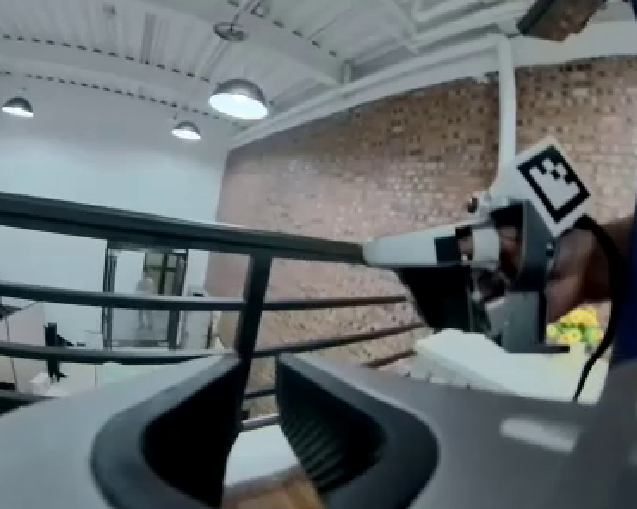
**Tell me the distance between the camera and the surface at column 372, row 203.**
7.9 feet, roughly.

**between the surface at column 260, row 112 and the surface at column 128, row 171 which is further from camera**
My answer is the surface at column 128, row 171.

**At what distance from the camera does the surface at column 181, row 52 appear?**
7.8 feet from the camera.

